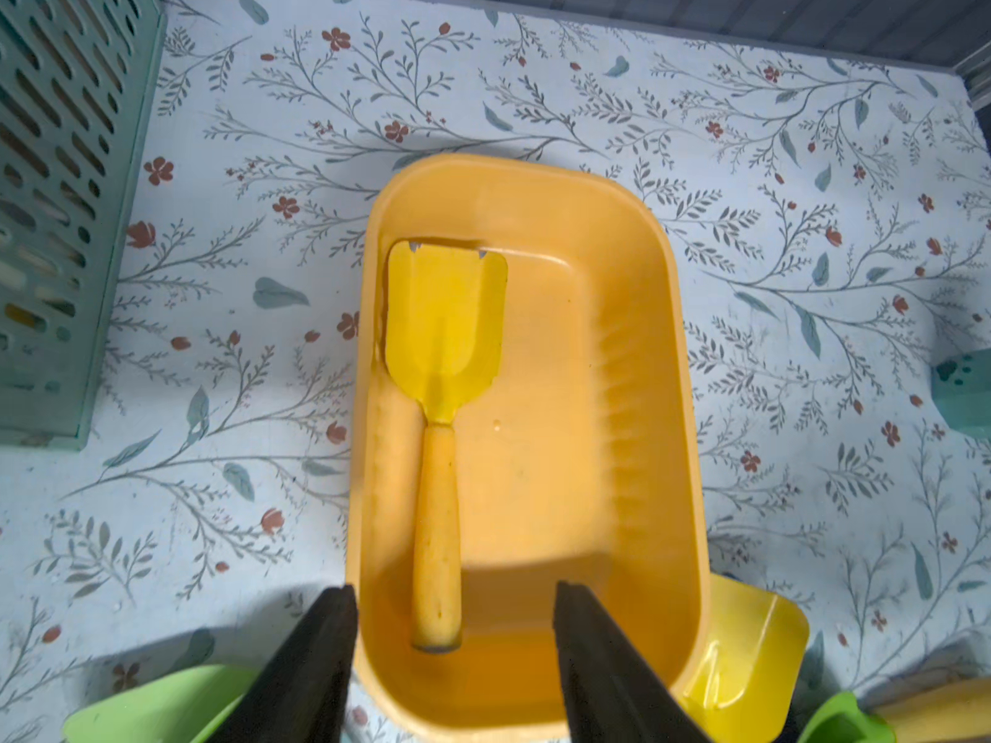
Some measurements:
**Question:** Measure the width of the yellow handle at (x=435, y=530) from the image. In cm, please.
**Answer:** 2.3 centimeters

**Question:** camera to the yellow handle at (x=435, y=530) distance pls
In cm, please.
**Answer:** 20.7 centimeters

